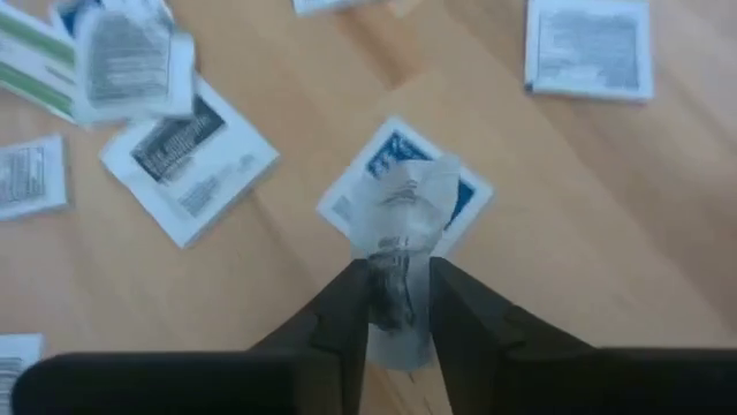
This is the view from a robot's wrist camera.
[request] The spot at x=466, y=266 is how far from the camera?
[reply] 0.137 meters.
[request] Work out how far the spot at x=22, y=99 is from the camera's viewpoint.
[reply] 0.160 meters.
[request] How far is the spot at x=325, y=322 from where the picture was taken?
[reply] 0.066 meters.
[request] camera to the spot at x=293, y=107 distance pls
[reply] 0.154 meters.
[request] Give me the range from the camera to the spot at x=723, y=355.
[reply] 0.036 meters.
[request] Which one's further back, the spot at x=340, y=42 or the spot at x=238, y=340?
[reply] The spot at x=340, y=42.
